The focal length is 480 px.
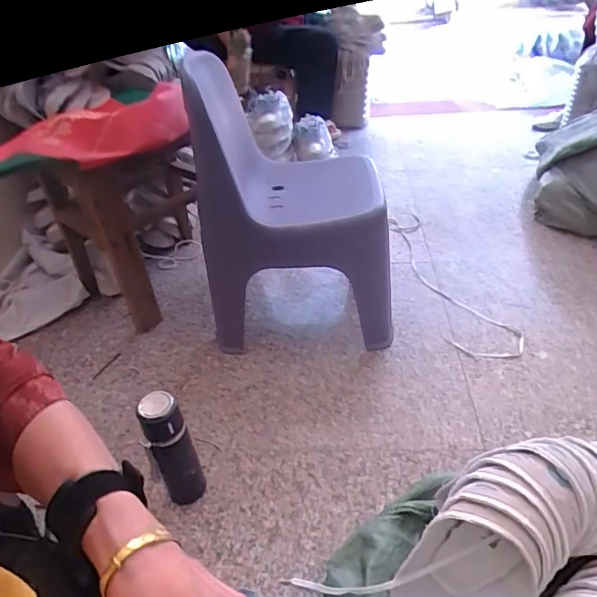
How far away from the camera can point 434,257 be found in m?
1.33

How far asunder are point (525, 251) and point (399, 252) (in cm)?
36.9

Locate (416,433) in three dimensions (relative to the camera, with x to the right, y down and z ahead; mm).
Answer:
(228, 261, 933)

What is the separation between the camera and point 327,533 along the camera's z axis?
31.40 inches

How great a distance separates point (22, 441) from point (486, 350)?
3.234 ft

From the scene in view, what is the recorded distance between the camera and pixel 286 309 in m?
1.22

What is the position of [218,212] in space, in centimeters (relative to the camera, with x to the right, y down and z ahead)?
(-15.1, -16.2, 91.0)

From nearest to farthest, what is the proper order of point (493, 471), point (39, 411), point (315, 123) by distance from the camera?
point (39, 411)
point (493, 471)
point (315, 123)

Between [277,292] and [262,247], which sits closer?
[262,247]

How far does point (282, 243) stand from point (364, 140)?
1.00 metres

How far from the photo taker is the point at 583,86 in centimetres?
200.4

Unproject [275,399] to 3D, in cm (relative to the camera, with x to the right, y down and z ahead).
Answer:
(-4.8, 20.9, 99.8)

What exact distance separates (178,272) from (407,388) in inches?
26.71

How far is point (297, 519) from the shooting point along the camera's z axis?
81.6 cm

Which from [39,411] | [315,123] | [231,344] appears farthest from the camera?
[315,123]

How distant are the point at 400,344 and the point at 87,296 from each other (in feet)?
2.63

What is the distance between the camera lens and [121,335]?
1.17 metres

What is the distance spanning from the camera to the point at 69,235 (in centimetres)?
114.5

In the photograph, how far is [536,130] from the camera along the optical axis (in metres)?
2.02

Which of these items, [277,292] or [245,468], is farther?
[277,292]

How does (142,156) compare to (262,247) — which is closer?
(262,247)

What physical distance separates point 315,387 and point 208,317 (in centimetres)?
31.8

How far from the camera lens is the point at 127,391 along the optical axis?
41.61 inches
